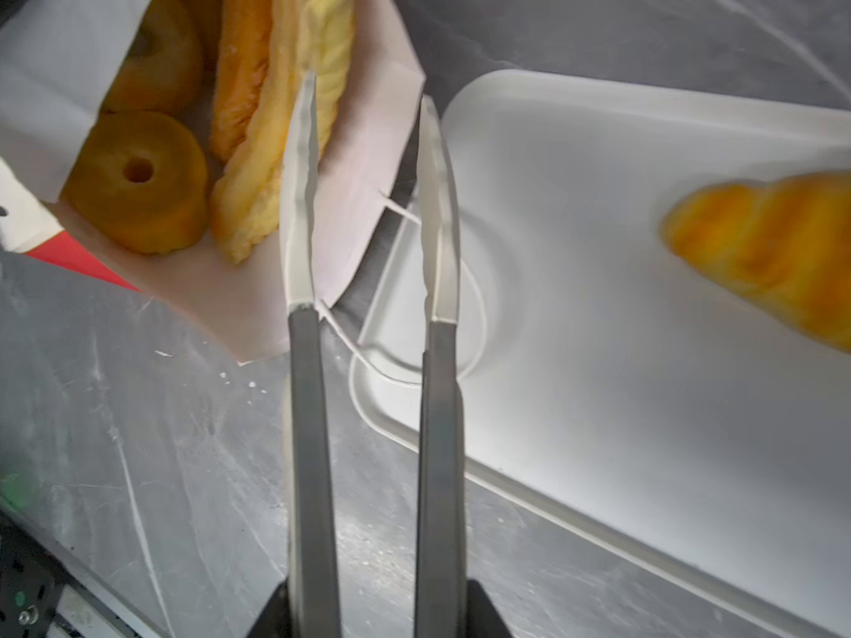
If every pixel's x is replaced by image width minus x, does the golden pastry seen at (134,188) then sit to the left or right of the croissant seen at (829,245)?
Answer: right
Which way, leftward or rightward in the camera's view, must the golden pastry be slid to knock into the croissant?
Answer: rightward
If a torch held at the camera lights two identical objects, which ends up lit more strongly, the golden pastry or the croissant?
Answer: the croissant
